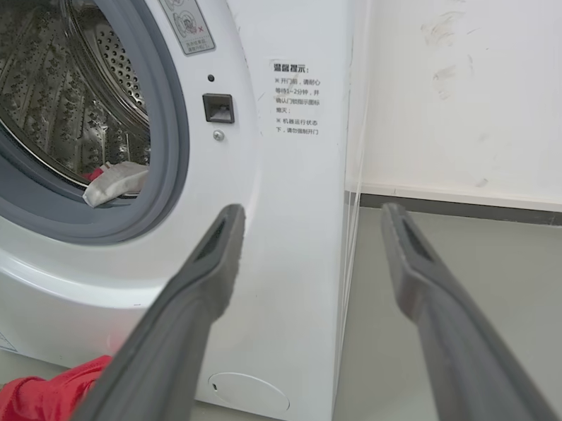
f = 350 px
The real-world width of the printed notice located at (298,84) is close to 3.2 cm.
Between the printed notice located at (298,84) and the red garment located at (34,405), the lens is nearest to the printed notice.
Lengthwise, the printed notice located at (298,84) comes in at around 5.1 cm.
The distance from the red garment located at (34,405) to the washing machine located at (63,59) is 59.0 cm.
